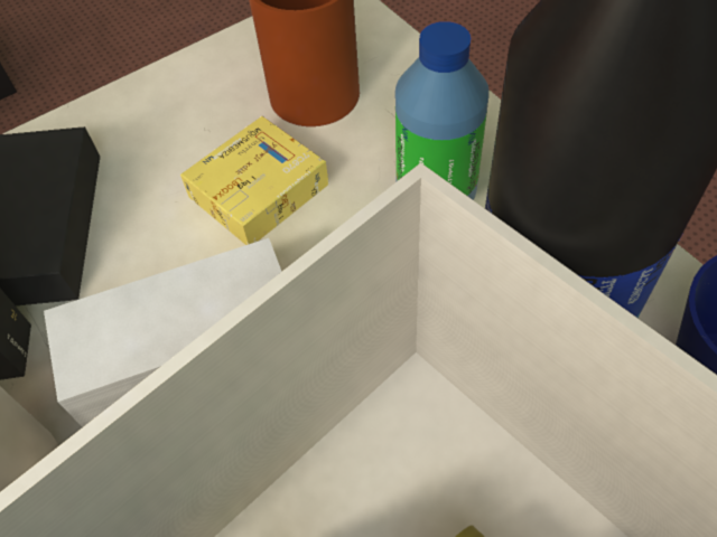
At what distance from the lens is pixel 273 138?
0.536 metres

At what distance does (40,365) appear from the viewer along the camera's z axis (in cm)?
47.3

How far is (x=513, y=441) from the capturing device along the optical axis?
1.395 ft

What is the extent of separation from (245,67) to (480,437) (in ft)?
1.215

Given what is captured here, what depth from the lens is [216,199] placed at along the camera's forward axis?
19.94 inches

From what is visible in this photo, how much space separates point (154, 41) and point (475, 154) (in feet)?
5.560

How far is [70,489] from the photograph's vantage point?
0.272 m

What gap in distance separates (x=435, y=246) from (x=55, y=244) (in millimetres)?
269

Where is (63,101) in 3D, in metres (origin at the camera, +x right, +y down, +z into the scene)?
(-0.741, -0.421, 1.856)

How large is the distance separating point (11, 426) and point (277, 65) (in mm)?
302

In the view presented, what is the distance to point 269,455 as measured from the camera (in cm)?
39.0

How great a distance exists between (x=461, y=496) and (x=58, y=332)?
0.801 feet

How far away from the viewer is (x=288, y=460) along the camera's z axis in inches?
16.32

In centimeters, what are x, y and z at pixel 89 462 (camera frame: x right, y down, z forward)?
(-9.8, 7.1, 27.0)

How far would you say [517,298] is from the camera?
1.063 feet

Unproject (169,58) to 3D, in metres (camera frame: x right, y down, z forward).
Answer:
(-0.162, -0.180, 0.632)

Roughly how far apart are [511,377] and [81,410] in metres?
0.235

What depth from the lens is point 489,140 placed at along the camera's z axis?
0.561 metres
